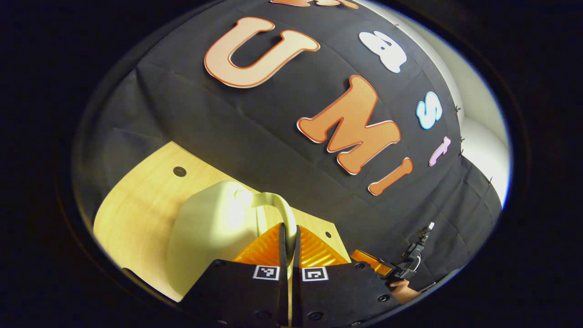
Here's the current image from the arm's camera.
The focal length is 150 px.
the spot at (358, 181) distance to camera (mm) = 694
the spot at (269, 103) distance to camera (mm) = 448
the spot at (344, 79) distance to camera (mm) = 389
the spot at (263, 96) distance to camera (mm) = 430
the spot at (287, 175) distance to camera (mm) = 659
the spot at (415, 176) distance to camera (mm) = 698
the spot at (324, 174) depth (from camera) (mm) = 661
